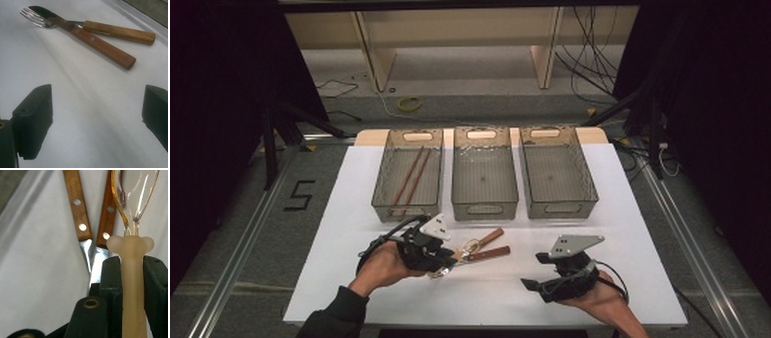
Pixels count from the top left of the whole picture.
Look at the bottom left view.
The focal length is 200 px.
camera to the wood-handled knife at 77,205 longer than camera to pixel 154,307?
=> yes
If I'm looking through this camera, how far away is pixel 153,212?
=> 18.5 cm
Range to pixel 34,288?
=> 17.4 cm
The wood-handled knife at 77,205 and pixel 154,307: distance?
=> 12.9 cm
Estimate the camera's range to pixel 134,271.
=> 9.3 cm
I want to know how far pixel 100,171 is from the camera.
=> 20.6 cm
Looking at this photo, what's the depth of pixel 45,239?
=> 18.7 cm
